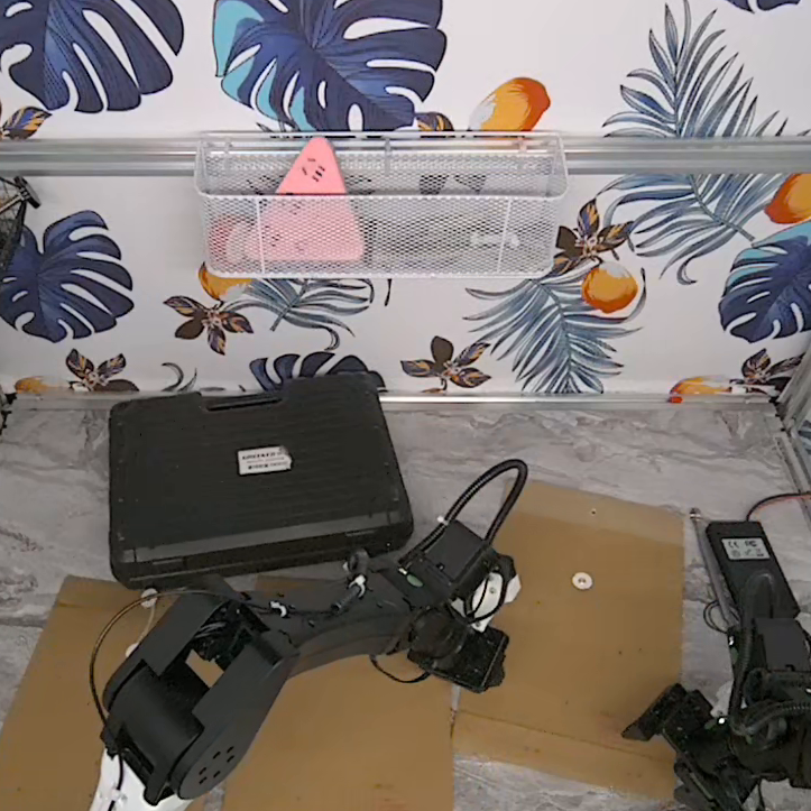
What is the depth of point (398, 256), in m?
0.920
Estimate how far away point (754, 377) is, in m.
1.270
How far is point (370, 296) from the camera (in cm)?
114.7
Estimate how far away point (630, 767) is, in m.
0.898
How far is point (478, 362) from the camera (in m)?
1.234
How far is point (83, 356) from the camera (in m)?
1.234
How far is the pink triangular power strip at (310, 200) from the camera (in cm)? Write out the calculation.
Physical span ≈ 13.0 cm
Edges: (310, 139), (310, 261)
Apparent span = 261 - 139 = 122 px
Focal length ≈ 840 px
Depth = focal length × physical span / apparent span = 840 × 13.0 / 122 = 89.5 cm
